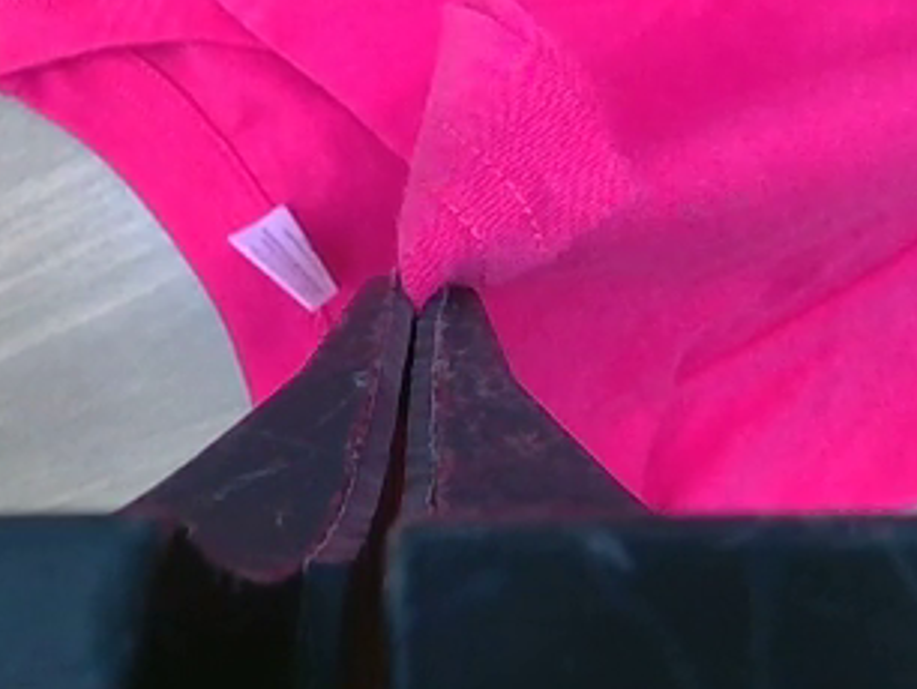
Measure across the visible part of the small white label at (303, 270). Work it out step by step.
Actual span: about 2.5 cm
Edge pixels: (256, 223), (330, 297)
Span in pixels = sqrt((330 - 256)^2 + (297 - 223)^2) = 105 px
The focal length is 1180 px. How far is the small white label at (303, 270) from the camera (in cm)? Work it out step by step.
Depth = focal length * actual span / span in pixels = 1180 * 2.5 / 105 = 28.1 cm
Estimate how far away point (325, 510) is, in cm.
7.8
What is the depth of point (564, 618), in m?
0.032
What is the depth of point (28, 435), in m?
0.314
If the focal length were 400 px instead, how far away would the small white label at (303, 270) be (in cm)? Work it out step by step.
Depth = focal length * actual span / span in pixels = 400 * 2.5 / 105 = 9.5 cm
